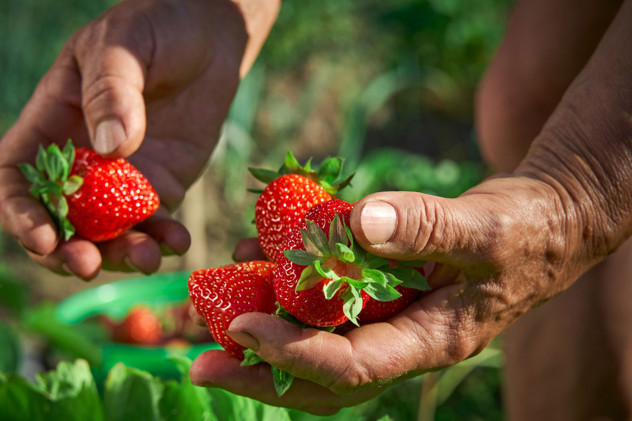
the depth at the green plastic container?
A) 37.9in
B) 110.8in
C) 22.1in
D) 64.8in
C
